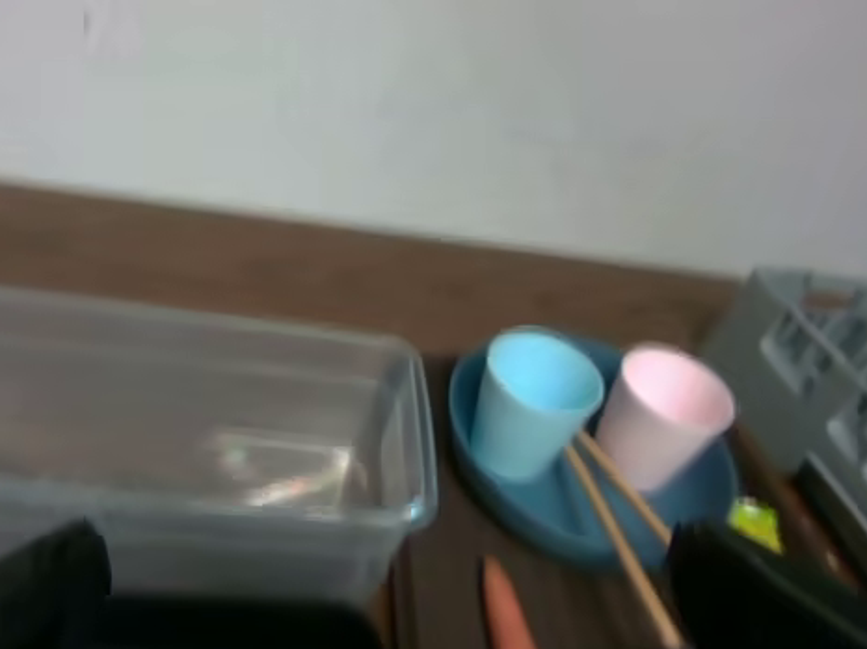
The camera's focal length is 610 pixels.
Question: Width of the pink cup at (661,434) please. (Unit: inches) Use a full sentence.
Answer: Width-wise, the pink cup at (661,434) comes in at 3.7 inches.

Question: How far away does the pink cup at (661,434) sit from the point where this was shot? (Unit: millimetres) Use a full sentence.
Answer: The distance from the camera to the pink cup at (661,434) is 384 millimetres.

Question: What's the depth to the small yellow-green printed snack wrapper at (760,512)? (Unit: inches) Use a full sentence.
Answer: In camera coordinates, the small yellow-green printed snack wrapper at (760,512) has a depth of 16.9 inches.

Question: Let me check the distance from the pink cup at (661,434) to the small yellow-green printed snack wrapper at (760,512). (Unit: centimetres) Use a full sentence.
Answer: The distance separating the pink cup at (661,434) and the small yellow-green printed snack wrapper at (760,512) is roughly 11.9 centimetres.

